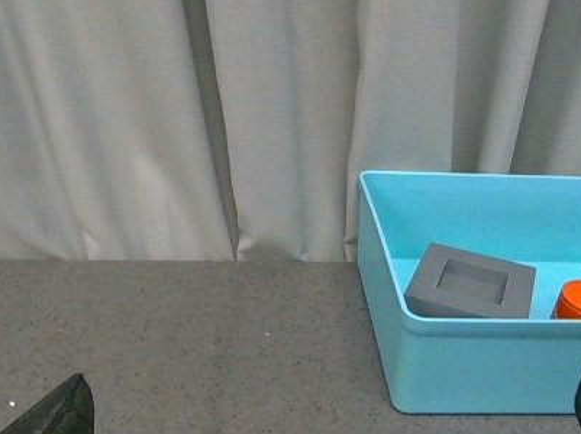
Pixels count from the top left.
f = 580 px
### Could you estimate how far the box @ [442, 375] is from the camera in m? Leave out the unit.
0.418

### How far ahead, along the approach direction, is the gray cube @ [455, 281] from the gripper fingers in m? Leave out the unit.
0.330

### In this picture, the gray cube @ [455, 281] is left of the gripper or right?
right

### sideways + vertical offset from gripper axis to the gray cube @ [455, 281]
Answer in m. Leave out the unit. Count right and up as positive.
(+0.139, -0.169)

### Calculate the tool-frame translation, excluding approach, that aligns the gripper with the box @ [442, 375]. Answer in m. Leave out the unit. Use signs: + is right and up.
(+0.113, -0.201)

